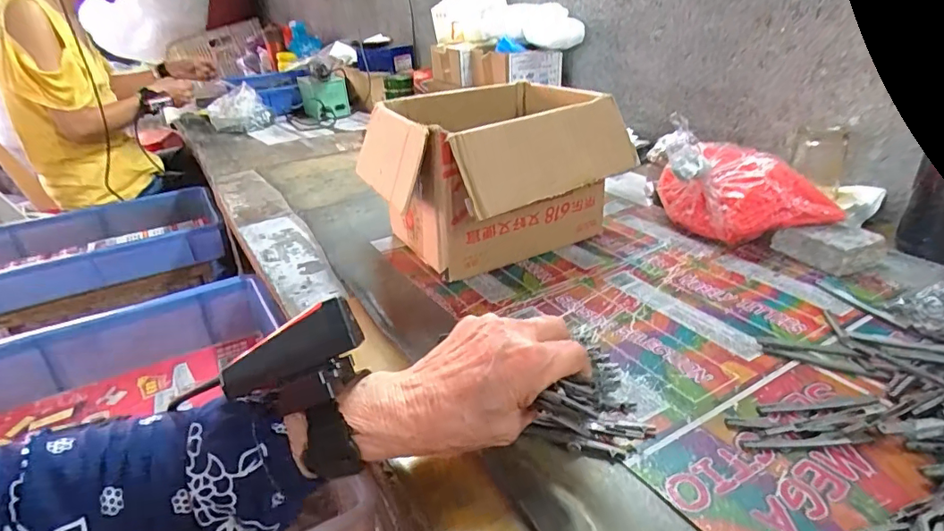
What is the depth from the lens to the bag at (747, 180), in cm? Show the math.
Edge pixels: (659, 139), (845, 217)
Physical size parallel to the image plane ≈ 21.9 cm
Apparent size = √((845 − 659)² + (217 − 139)²) = 202 px
Focal length ≈ 500 px
Distance = focal length × physical size ÷ apparent size = 500 × 21.9 ÷ 202 = 54.2 cm
